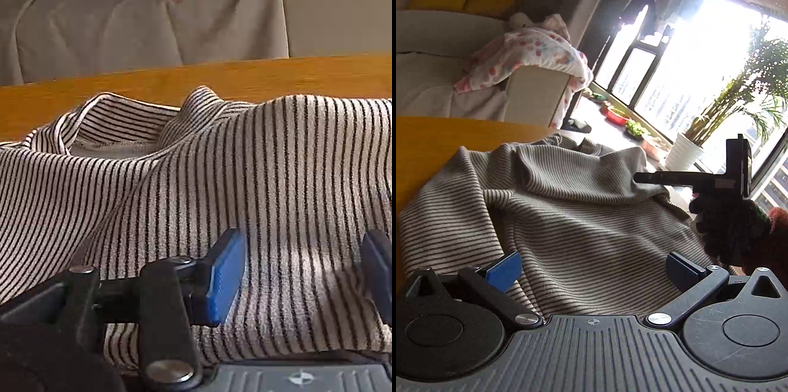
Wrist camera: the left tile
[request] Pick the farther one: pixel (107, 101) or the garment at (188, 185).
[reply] Pixel (107, 101) is farther.
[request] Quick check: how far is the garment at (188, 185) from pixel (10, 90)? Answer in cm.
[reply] Around 32.3 cm.
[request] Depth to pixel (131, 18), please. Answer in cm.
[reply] Depth: 80.9 cm.
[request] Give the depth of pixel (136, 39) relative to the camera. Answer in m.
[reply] Roughly 0.831 m from the viewpoint.
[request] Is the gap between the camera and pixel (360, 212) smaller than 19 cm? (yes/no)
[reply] Yes
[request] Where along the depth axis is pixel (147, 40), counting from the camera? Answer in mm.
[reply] Looks like 825 mm.
